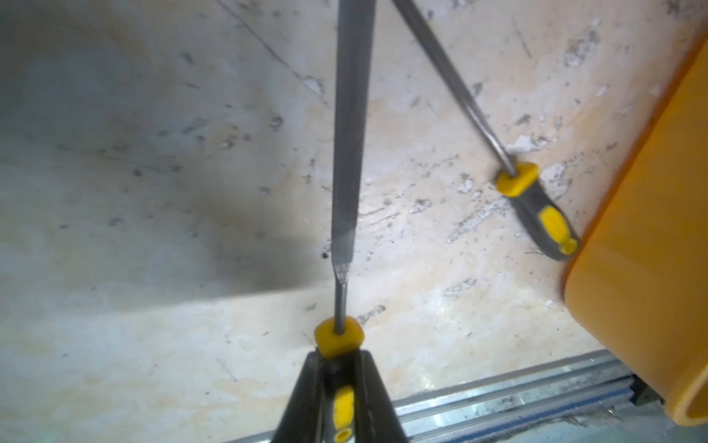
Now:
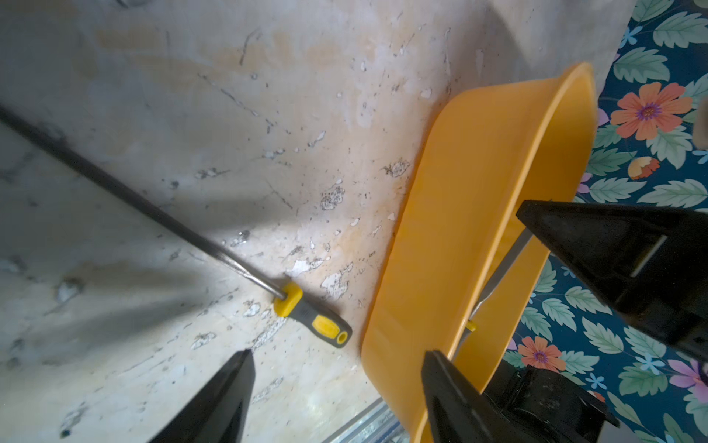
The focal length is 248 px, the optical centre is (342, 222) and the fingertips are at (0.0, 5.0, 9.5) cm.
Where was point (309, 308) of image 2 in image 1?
[540, 193]
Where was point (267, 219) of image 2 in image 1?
[503, 70]
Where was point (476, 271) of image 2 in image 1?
out of view
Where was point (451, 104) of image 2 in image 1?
out of view
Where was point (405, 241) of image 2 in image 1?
[678, 128]
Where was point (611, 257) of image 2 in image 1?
out of view
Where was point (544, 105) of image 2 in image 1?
out of view
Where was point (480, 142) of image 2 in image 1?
out of view
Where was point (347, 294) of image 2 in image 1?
[565, 198]
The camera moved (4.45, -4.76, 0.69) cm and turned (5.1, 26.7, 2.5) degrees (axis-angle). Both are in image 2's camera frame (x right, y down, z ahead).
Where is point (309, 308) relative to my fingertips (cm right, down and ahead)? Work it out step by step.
Same point in image 1: (540, 193)
Lens distortion: small
Without the rotation = (540, 193) rotated by (-5.1, -26.7, -2.5) degrees = (393, 215)
Shift in y = 215 - 308 = -93 px
Pixels from centre = 215 - 222 = -7 px
Depth = (focal length * move down - pixels from centre * move ahead) / shift = (248 * (-4.76) - (-7) * 0.69) / (-93) = (-1180.48 - (-4.83)) / (-93) = -1175.65 / (-93) = 12.6 cm
Right of the camera: about -1.7 cm
Down from the camera: about 4.1 cm
Offset = (right, down, depth) - fingertips = (-1.7, 4.1, 12.6) - (0.0, 5.0, 9.5) = (-1.7, -0.9, 3.1) cm
Is that point where the fingertips would close? no
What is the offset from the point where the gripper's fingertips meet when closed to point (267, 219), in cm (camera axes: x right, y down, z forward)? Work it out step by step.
Same point in image 1: (503, 70)
Lens distortion: small
Without the rotation = (503, 70) rotated by (-5.1, -26.7, -2.5) degrees = (361, 115)
Shift in y = 115 - 219 = -104 px
Pixels from centre = 115 - 222 = -107 px
Depth = (focal length * move down - pixels from centre * move ahead) / shift = (248 * (-4.76) - (-107) * 0.69) / (-104) = (-1180.48 - (-73.83)) / (-104) = -1106.65 / (-104) = 10.6 cm
Right of the camera = (x - centre x) * depth / focal length = (267 - 342) * 10.6 / 248 = -3.2 cm
Down from the camera = (y - centre y) * depth / focal length = (219 - 222) * 10.6 / 248 = -0.1 cm
Offset = (right, down, depth) - fingertips = (-3.2, -0.1, 10.6) - (0.0, 5.0, 9.5) = (-3.2, -5.1, 1.1) cm
Is that point where the fingertips would close? no
